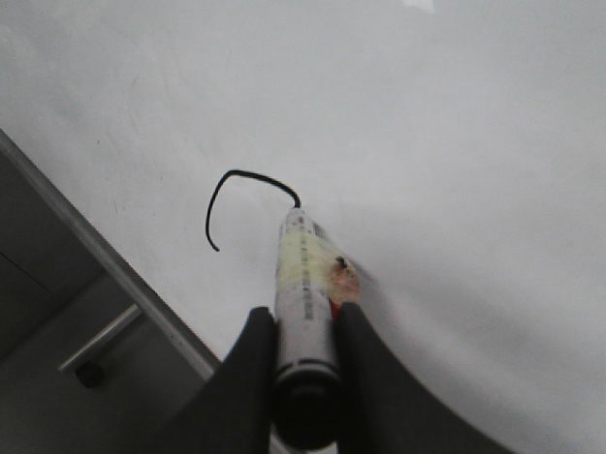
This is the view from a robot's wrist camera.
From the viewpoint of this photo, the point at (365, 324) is 0.10 metres away.
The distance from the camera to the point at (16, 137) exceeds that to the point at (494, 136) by 0.27 metres.
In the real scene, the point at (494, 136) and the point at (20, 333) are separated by 1.42 metres, point to point.
